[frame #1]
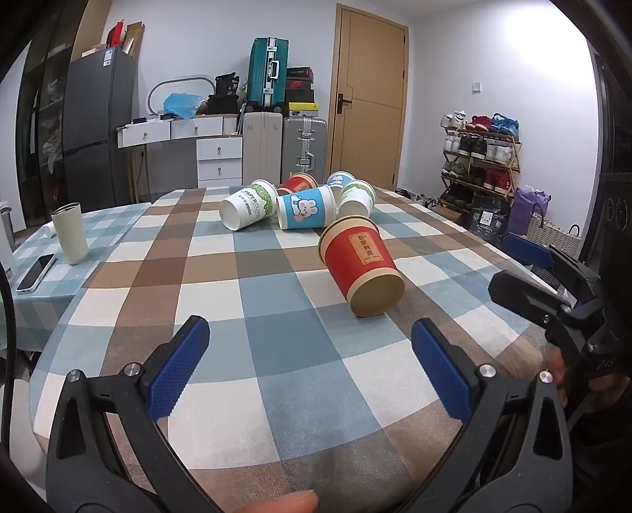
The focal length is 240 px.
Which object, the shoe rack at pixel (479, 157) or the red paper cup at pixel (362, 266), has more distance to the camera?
Of the shoe rack at pixel (479, 157) and the red paper cup at pixel (362, 266), the more distant from the viewpoint is the shoe rack.

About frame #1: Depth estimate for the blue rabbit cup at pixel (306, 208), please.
Relative to the camera, the blue rabbit cup at pixel (306, 208) sits at a depth of 364 mm.

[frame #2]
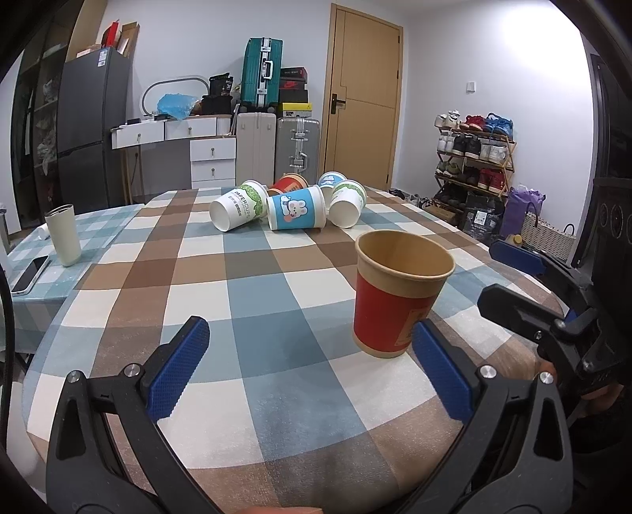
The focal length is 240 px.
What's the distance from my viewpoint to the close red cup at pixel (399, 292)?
The picture puts the close red cup at pixel (399, 292) at a depth of 139 mm.

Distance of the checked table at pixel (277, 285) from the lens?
The camera sees the checked table at pixel (277, 285) at a depth of 256 mm.

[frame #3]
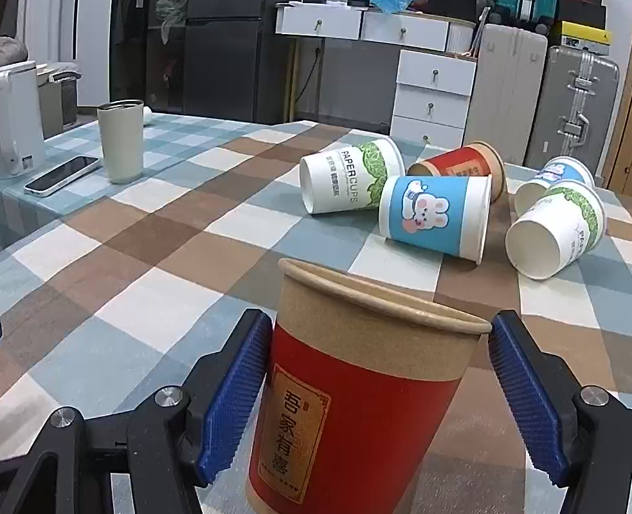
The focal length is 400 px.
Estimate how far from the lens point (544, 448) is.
From the lens, point (544, 448) is about 65 mm away.

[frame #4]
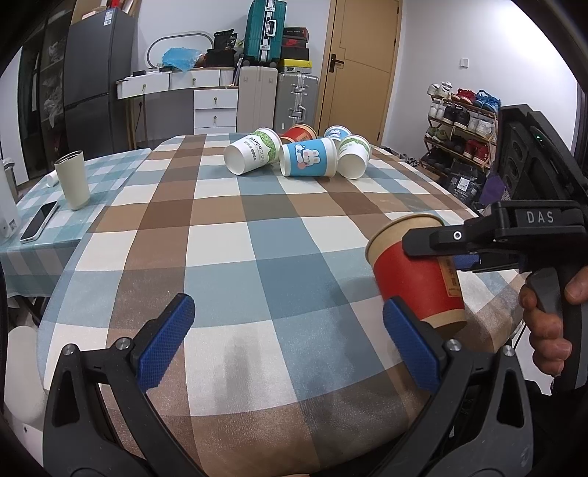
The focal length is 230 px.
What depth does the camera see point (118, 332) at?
The estimated depth of point (118, 332) from the camera is 121 mm.

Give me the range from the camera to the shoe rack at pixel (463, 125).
By my estimate, the shoe rack at pixel (463, 125) is 1242 mm from the camera.

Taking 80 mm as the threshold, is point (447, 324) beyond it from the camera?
Yep

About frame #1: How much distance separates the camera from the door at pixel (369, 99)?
Relative to the camera, the door at pixel (369, 99) sits at a depth of 2239 mm.

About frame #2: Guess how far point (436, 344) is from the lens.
The camera sees point (436, 344) at a depth of 85 mm.

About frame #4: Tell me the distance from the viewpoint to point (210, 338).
Point (210, 338) appears at a camera distance of 137 mm.

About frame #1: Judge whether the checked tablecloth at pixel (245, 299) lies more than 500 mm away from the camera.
Nope

